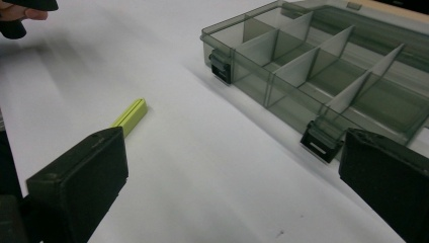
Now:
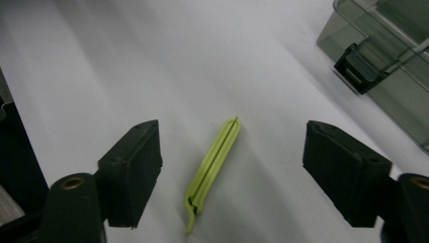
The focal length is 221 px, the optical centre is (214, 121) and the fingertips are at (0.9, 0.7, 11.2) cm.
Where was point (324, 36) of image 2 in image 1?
[206, 58]
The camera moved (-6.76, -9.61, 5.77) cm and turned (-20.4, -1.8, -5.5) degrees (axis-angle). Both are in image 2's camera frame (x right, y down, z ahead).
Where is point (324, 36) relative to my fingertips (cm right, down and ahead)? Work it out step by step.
Same point in image 1: (206, 58)
Lens distortion: small
With the camera's turn undone = (206, 58) rotated by (20.4, 1.8, 5.5) degrees = (224, -42)
Shift in x = 224 - 324 = -100 px
Pixels from centre = 224 - 214 = 10 px
Depth = (focal length · move right - pixels from centre · move ahead) / shift = (221 · (-6.76) - 10 · 5.77) / (-100) = (-1493.96 - 57.7) / (-100) = -1551.66 / (-100) = 15.5 cm
Right of the camera = (x - centre x) · depth / focal length = (324 - 214) · 15.5 / 221 = 7.7 cm
Down from the camera = (y - centre y) · depth / focal length = (36 - 121) · 15.5 / 221 = -6.0 cm
From the fingertips = (right, down, depth) - fingertips = (7.7, -6.0, 15.5) - (0.9, 0.7, 11.2) = (6.8, -6.7, 4.3) cm
Would closing now pinch that exact spot? no
